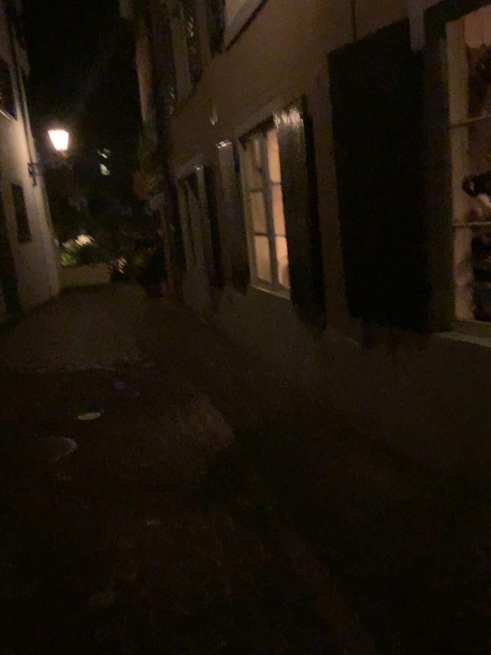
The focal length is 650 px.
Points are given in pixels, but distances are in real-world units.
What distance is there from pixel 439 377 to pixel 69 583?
2.04 meters

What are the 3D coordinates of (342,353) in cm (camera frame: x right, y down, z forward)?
(65, 17, 435)

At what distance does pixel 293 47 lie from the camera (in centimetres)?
441

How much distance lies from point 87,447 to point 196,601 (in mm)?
2288

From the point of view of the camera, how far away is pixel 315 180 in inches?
171

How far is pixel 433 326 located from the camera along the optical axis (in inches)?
131

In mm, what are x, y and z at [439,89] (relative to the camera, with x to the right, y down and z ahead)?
(935, -1147, 3118)

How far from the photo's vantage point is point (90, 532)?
336 centimetres

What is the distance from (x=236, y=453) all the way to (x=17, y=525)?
139 centimetres

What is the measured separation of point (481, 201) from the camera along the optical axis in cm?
314

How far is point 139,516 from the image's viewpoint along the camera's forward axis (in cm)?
347

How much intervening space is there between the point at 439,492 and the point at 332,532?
0.61m

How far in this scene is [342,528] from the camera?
120 inches

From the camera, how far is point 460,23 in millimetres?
3258

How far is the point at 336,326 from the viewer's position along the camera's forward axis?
4.30 metres

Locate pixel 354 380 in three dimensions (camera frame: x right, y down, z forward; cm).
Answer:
(71, 35, 422)

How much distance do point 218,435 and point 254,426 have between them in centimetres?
29

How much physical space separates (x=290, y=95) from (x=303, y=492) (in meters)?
2.72
